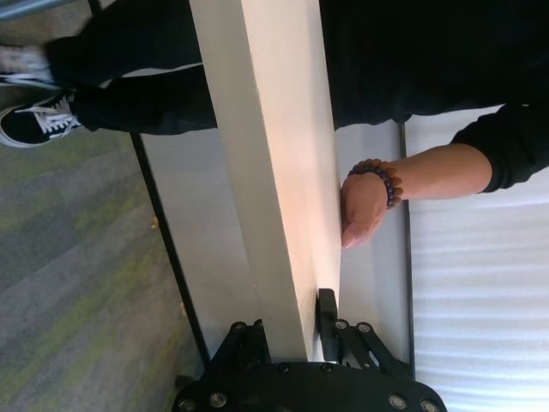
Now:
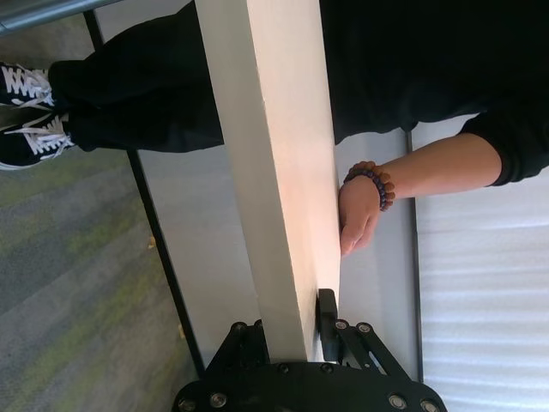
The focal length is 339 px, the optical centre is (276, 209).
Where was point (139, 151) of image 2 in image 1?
[141, 134]
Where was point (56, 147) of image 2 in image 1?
[64, 126]
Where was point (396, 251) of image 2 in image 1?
[389, 230]
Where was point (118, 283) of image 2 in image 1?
[123, 260]
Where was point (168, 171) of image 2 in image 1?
[170, 153]
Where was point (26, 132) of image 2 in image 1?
[35, 111]
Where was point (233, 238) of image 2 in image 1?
[233, 218]
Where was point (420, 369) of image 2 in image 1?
[412, 343]
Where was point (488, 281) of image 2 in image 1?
[477, 259]
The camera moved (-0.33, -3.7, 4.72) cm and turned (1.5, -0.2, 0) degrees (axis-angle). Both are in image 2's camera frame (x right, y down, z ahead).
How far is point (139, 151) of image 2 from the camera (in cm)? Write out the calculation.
Same point in image 1: (141, 134)
Lens distortion: small
Corrected for the turn = (141, 134) rotated by (-1.5, 0.2, 0) degrees = (143, 143)
Shift in y = 143 - 151 = -8 px, too small to triangulate
Estimated depth ≈ 114.7 cm
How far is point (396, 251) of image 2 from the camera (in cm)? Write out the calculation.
Same point in image 1: (389, 230)
Lens distortion: small
Corrected for the turn = (389, 230) rotated by (-1.5, 0.2, 0) degrees = (391, 239)
Shift in y = 239 - 251 = -12 px
Pixels from centre = 239 - 209 = 30 px
Depth = (focal length × move down - pixels from centre × move ahead) / shift = (339 × (-3.7) - 30 × 4.72) / (-12) = (-1254.3 - 141.6) / (-12) = -1395.9 / (-12) = 116.3 cm
